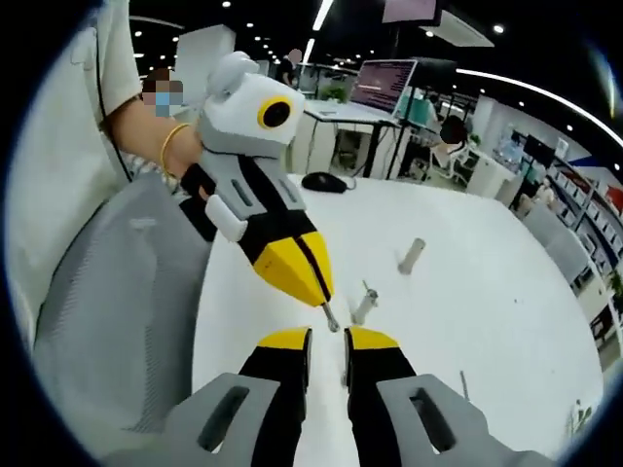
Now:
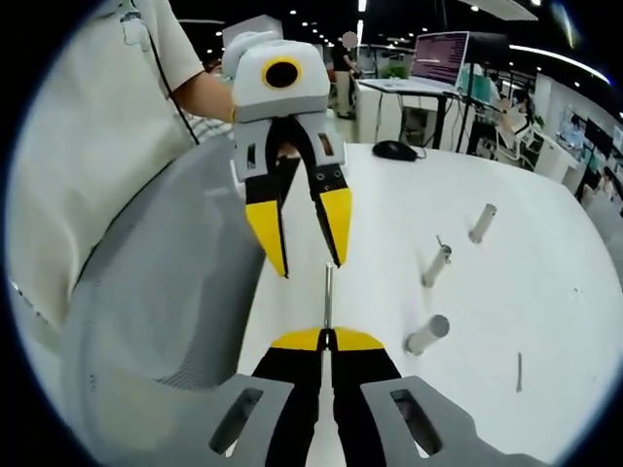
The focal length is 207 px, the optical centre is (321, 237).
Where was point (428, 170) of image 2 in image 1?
[357, 202]
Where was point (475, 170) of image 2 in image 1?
[405, 199]
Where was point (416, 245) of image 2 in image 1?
[344, 283]
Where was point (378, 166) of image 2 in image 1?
[307, 200]
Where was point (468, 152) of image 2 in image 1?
[400, 174]
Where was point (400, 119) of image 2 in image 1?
[333, 144]
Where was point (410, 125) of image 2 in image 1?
[343, 147]
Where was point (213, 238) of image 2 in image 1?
[149, 284]
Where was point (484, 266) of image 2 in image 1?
[413, 296]
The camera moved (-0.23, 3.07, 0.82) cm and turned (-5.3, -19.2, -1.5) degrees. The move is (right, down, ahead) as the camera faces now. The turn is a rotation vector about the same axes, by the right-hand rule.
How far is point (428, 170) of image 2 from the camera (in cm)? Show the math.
Match in image 1: (357, 202)
Lens distortion: too large to triangulate
Depth by eye ~ 40.5 cm
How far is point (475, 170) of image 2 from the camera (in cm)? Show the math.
Match in image 1: (405, 199)
Lens distortion: too large to triangulate
Depth by eye ~ 41.1 cm
